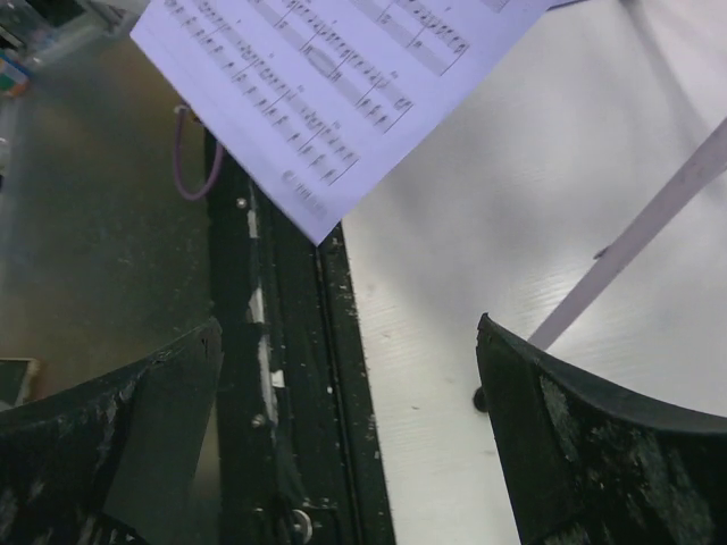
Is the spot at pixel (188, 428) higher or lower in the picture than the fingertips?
lower
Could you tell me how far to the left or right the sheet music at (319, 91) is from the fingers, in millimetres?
20 millimetres to the left
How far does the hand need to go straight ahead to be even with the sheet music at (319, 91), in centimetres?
approximately 17 centimetres
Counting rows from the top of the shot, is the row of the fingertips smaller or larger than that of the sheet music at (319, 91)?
larger
